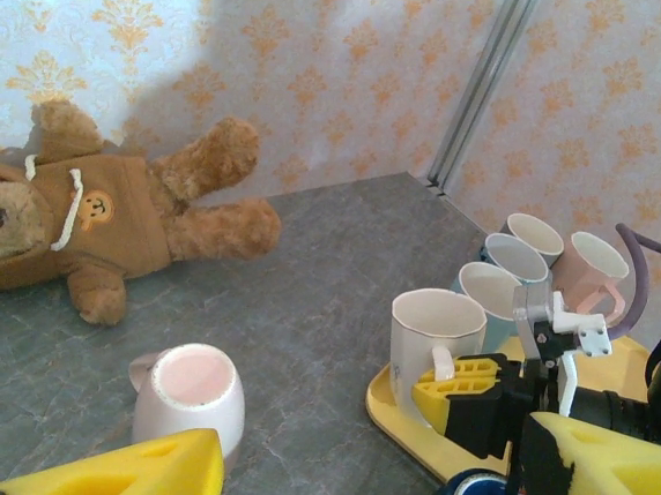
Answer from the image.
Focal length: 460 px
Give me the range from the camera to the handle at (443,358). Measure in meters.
0.357 m

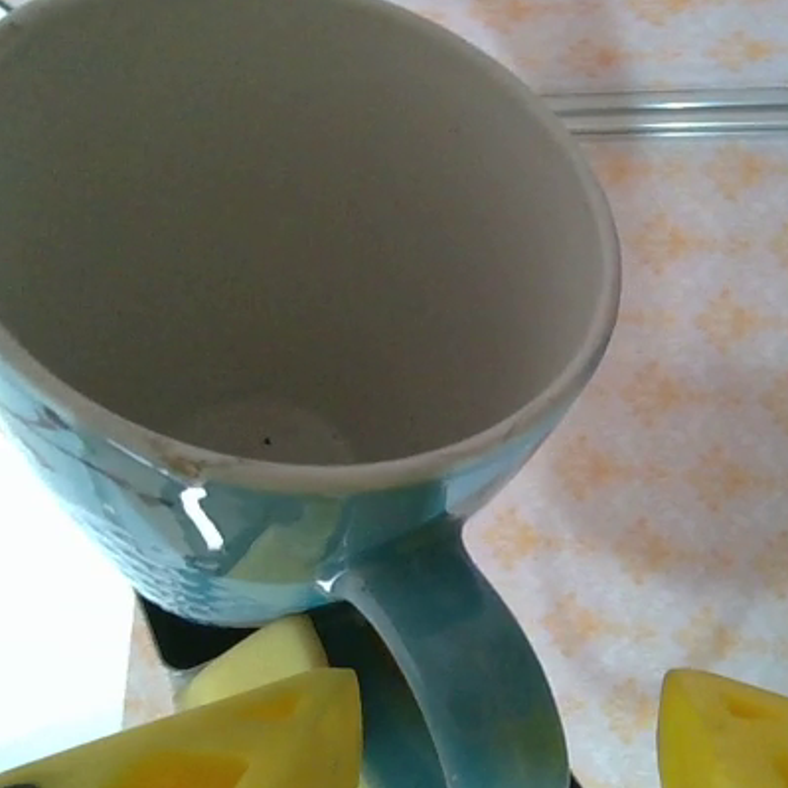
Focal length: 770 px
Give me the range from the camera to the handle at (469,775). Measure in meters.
0.089 m

